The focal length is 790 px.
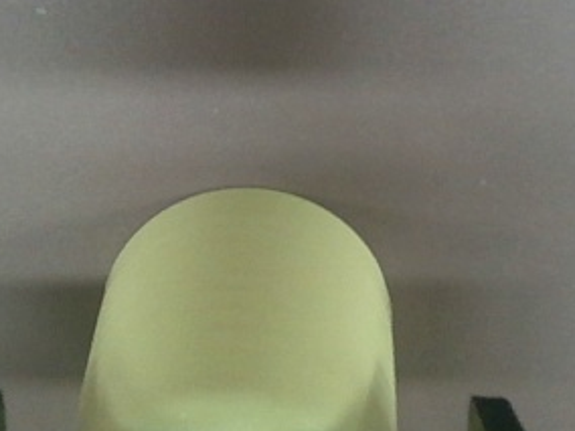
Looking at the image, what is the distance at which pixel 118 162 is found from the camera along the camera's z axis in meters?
0.20

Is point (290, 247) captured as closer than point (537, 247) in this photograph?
Yes

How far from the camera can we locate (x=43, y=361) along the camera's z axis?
0.21m

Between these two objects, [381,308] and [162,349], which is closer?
[162,349]

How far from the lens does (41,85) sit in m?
0.19

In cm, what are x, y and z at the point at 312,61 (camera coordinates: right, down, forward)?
(0.6, -3.7, 18.8)

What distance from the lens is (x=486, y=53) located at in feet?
0.61

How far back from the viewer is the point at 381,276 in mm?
206

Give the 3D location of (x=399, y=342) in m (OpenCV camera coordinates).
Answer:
(0.030, 0.033, 0.213)

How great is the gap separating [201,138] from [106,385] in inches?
2.75

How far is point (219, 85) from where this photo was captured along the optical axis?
0.621 feet

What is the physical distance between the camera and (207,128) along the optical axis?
7.59 inches

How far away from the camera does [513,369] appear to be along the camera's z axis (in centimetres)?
21.5

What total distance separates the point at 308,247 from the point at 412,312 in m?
0.05

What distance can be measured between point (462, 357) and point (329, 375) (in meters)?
0.09

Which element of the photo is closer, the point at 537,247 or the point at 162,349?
the point at 162,349

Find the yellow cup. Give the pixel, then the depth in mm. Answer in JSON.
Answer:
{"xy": [231, 421], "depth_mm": 126}

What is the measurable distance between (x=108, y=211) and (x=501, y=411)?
0.351 ft
